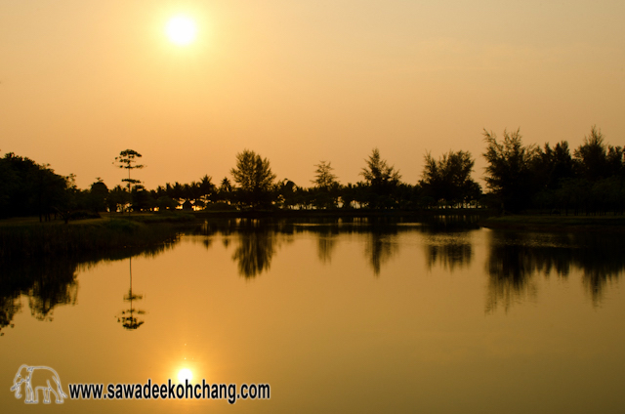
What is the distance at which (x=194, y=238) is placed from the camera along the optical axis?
31.0 metres

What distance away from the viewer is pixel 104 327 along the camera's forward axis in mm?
9141

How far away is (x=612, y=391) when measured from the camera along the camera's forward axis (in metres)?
5.77

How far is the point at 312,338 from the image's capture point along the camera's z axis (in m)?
8.09

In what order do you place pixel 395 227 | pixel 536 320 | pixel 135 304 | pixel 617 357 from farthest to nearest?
pixel 395 227, pixel 135 304, pixel 536 320, pixel 617 357

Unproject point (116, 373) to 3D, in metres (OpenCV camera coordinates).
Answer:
(-2.82, 2.39, 6.66)

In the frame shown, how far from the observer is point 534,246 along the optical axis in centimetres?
2238

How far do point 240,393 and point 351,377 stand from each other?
1.49m

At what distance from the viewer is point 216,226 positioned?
157ft

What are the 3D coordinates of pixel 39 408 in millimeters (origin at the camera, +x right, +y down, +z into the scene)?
(-3395, 2508, 5758)

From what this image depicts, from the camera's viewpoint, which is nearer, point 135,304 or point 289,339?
point 289,339

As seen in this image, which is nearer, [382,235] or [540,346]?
[540,346]

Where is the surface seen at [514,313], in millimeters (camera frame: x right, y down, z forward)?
(4149, 2200, 9523)

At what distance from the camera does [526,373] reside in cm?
636

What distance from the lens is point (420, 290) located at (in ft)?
39.9

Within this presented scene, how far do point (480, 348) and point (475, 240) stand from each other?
20.6 meters

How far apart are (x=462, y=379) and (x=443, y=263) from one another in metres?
11.6

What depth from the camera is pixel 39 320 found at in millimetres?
9680

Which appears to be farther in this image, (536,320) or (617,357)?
(536,320)

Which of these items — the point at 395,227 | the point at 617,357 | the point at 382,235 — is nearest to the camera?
the point at 617,357

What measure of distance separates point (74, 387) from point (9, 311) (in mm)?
5514

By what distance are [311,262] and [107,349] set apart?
11049 mm

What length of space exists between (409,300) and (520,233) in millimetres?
23143
